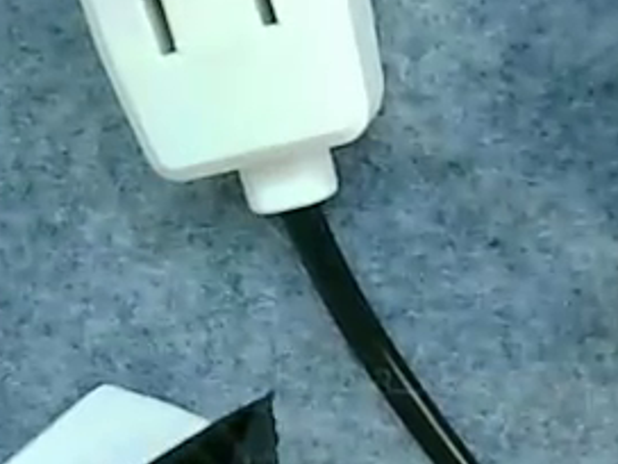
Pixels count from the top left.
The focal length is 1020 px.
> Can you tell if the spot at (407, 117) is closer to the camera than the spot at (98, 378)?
yes
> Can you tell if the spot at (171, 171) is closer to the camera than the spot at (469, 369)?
yes
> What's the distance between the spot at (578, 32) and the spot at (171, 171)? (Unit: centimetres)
5.1
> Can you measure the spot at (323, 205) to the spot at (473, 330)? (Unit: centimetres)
2.7
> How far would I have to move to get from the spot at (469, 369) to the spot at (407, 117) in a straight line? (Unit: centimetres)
3.6
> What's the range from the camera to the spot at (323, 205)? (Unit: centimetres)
13.6
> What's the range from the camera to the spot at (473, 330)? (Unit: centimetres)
13.8
